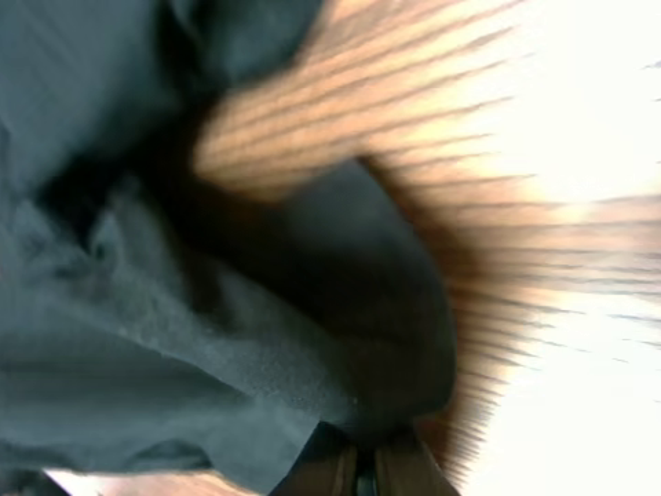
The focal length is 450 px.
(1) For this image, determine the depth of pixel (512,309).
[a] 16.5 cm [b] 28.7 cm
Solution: a
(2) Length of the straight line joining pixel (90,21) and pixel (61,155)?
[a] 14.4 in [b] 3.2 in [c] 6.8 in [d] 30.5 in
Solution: b
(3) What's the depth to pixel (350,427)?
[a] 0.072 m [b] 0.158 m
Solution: a
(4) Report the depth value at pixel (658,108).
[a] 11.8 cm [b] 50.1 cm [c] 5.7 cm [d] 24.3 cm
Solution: a
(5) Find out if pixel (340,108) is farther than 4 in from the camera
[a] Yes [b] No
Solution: a
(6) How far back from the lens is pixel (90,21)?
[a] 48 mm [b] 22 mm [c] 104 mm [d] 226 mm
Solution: d
